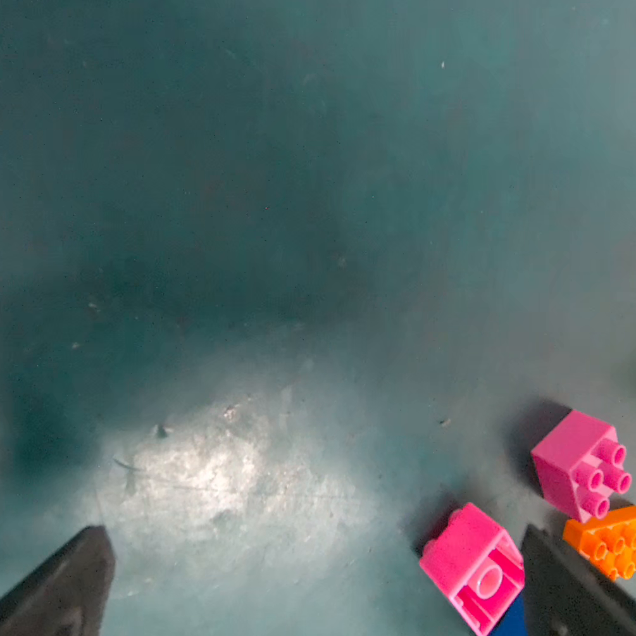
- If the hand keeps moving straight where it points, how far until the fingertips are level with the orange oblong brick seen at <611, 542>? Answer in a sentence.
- The approach depth from the fingertips to the orange oblong brick seen at <611, 542> is about 7.7 centimetres.
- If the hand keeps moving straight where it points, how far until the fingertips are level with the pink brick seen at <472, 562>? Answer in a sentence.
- The approach depth from the fingertips to the pink brick seen at <472, 562> is about 3.6 centimetres.
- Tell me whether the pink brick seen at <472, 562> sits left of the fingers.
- No.
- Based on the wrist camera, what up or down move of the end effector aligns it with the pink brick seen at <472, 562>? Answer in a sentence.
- Aligning the fingers with the pink brick seen at <472, 562>, as seen in the wrist camera, takes a vertical move of 5.4 centimetres down.
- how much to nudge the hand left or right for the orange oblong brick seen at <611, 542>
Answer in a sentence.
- To line the gripper up with the orange oblong brick seen at <611, 542>, it needs to move 14.4 centimetres right.
